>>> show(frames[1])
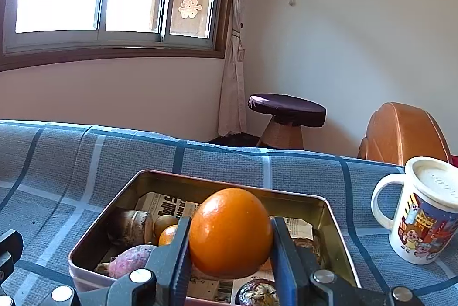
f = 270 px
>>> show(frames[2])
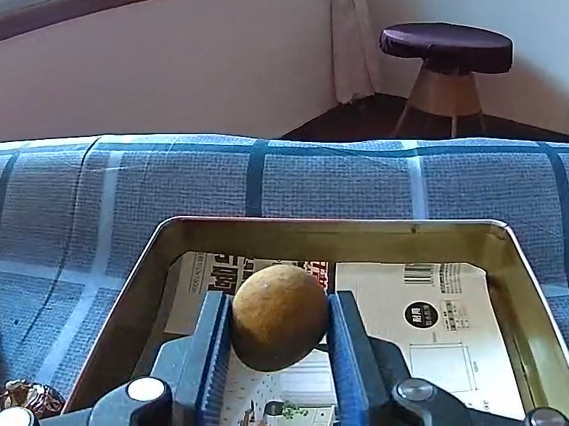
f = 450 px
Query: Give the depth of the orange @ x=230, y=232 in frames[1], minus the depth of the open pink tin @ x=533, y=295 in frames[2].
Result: -9.2 cm
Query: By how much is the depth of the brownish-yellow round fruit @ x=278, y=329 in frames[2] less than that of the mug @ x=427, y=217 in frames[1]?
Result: 10.1 cm
